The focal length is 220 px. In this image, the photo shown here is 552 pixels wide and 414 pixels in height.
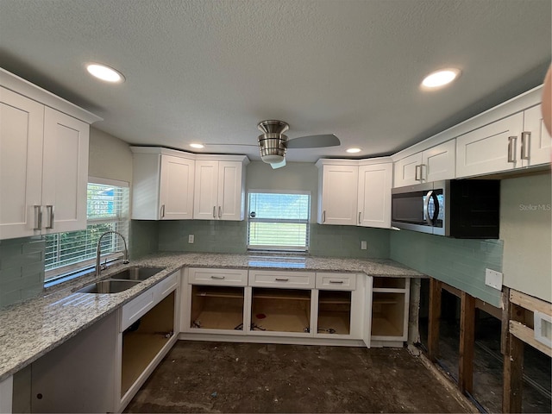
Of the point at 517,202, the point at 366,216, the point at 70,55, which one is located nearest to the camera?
the point at 70,55

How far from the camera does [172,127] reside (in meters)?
1.99

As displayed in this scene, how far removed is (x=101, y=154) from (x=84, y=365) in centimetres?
175

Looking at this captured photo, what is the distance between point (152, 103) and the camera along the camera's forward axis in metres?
1.54

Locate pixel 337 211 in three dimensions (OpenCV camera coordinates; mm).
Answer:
(790, 61, 2863)

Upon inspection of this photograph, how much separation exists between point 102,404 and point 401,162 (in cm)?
323

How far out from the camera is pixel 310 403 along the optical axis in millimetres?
1763

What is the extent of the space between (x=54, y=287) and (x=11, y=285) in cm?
30

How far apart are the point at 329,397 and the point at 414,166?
2.18m

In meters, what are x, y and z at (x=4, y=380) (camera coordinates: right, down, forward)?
(-1.08, 0.69, 0.89)

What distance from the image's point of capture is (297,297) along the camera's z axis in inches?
102

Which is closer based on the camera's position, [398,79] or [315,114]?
[398,79]

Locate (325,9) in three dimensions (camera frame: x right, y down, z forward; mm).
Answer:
(174, -695, 785)

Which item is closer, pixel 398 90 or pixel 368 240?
pixel 398 90

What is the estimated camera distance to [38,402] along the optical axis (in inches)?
59.0

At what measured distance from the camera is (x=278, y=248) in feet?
10.6

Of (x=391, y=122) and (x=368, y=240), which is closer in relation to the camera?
(x=391, y=122)

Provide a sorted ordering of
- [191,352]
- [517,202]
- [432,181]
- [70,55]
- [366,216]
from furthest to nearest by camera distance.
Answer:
[366,216], [191,352], [432,181], [517,202], [70,55]

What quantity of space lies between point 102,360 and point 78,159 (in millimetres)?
1382

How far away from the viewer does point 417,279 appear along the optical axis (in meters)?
2.48

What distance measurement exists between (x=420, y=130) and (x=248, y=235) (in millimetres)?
2371

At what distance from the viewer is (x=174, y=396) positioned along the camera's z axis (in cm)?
177

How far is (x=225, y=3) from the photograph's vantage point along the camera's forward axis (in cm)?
78
